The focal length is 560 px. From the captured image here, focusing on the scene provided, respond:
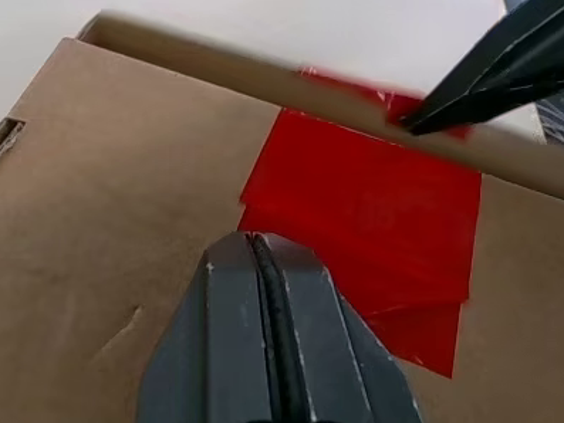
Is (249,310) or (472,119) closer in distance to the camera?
(249,310)

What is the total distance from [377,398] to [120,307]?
5.1cm

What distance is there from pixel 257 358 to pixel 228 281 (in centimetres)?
1.3

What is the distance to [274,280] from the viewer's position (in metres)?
0.07

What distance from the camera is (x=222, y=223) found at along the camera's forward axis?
107mm

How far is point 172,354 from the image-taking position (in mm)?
64

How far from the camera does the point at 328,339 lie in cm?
6.5

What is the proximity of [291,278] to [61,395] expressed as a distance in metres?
0.04

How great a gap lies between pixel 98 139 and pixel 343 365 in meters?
0.07

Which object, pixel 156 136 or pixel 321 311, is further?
pixel 156 136

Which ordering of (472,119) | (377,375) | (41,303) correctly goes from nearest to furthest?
(377,375)
(41,303)
(472,119)

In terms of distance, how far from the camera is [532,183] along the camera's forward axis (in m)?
0.14

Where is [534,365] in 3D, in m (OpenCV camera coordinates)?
(0.045, 0.028, 0.106)

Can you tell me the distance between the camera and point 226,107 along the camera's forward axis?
0.12 metres

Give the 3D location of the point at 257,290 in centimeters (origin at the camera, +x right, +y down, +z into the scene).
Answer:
(-0.3, 1.0, 7.1)

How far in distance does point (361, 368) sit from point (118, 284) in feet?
0.17

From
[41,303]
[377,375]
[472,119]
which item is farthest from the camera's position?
[472,119]

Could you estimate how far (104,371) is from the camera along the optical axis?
0.09 m

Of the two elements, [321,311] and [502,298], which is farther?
[502,298]

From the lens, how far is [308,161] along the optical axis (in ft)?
0.39

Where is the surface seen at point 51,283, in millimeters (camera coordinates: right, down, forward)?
(-41, 13, 95)

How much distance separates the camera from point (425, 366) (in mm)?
100

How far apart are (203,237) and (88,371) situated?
32mm
